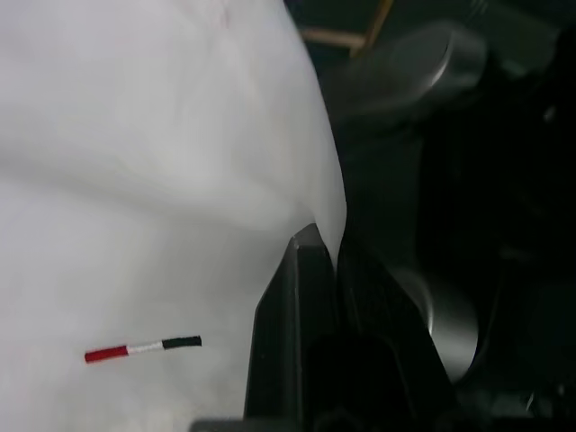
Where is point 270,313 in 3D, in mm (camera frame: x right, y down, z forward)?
(-3, 18, 66)

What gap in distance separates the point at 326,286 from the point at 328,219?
19mm

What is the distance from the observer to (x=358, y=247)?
7.5 cm

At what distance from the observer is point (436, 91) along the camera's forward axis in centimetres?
30.0

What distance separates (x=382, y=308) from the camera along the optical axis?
0.211 ft

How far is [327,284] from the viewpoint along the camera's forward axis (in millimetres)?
68

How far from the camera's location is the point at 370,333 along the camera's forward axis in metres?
0.06

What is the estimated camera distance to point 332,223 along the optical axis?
81 mm

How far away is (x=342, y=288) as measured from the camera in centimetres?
6.8

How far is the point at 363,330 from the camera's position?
2.41 inches

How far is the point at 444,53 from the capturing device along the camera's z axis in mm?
291

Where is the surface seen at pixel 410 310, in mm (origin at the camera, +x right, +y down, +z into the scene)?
(22, 17, 65)

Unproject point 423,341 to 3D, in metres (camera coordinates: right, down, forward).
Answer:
(0.023, 0.021, 0.060)
